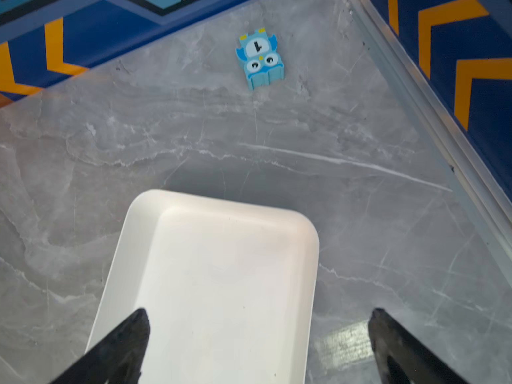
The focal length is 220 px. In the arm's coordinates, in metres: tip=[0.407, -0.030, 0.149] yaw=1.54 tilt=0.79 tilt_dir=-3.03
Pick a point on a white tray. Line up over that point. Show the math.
White tray: at (216, 263)
Going straight down, the gripper lands at: (279, 293)
Gap right in the picture ~ -0.067 m
Gap up in the picture ~ 0.026 m
Picture right, in the arm's axes = (cos(yaw), sin(yaw)) = (cos(1.54), sin(1.54)) = (0.031, 1.000)
Picture up, in the arm's axes = (-sin(yaw), cos(yaw)) = (-1.000, 0.031)
Move = gap right * picture right + gap up * picture up = -0.067 * (0.031, 1.000) + 0.026 * (-1.000, 0.031) = (-0.028, -0.066) m
Goal = tip + move = (0.407, -0.030) + (-0.028, -0.066) = (0.379, -0.096) m
Distance to move = sqrt((-0.028)**2 + (-0.066)**2) = 0.072 m
Lined up to begin with (within 0.02 m)? 0.072 >= 0.02, so no
